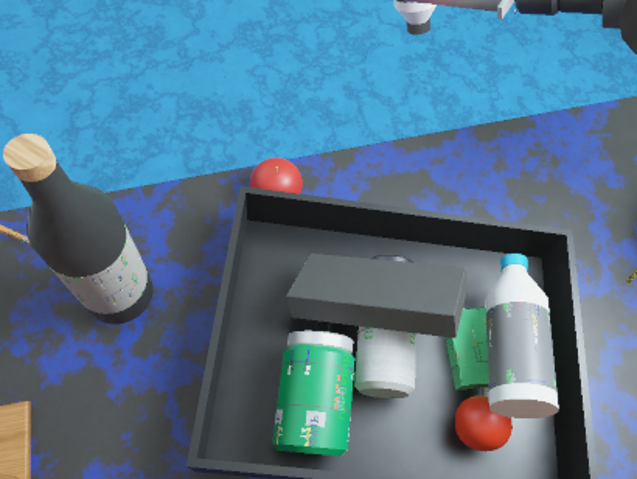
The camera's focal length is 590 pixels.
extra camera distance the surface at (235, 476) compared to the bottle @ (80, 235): 12.7 cm
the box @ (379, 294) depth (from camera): 61.4 cm
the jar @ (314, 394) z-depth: 58.9 cm
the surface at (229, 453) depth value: 63.7 cm
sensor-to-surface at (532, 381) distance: 56.9 cm
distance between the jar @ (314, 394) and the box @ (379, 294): 11.9 cm
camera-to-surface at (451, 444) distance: 65.7 cm
